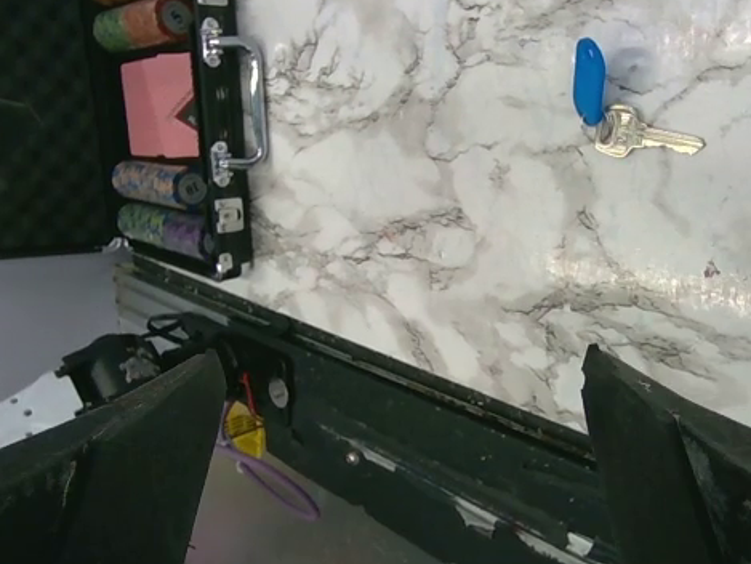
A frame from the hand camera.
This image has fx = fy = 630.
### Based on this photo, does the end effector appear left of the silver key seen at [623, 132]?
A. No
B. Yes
B.

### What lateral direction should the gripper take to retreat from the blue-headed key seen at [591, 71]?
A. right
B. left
B.

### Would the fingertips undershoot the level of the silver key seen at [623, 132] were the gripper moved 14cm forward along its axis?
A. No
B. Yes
B.

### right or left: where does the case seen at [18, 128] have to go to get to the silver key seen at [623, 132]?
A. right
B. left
A.

